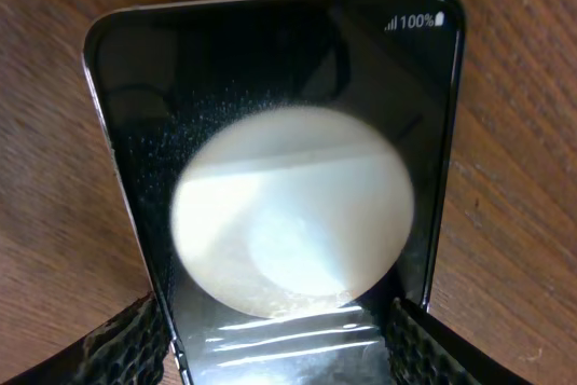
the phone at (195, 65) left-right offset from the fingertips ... 1.6 cm left
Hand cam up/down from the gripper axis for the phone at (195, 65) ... up
